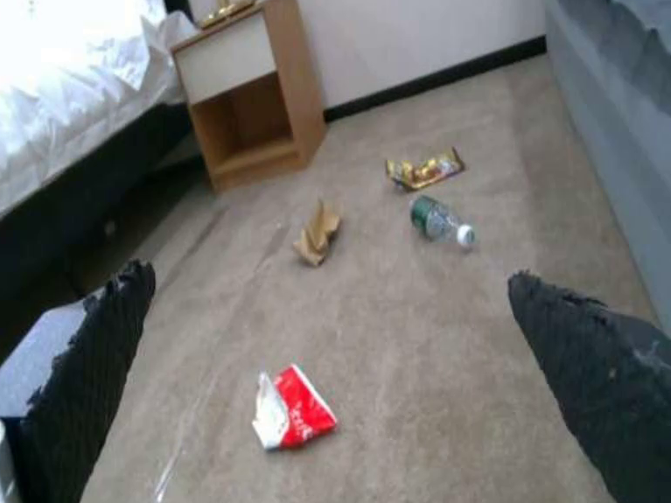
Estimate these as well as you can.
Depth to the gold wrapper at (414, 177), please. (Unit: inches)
about 44.6 in
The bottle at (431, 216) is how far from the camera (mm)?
about 891 mm
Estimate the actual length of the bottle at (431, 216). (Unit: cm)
about 15.0 cm
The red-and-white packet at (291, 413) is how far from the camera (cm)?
about 68.3 cm
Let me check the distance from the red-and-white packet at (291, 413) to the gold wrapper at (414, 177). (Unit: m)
about 0.666 m
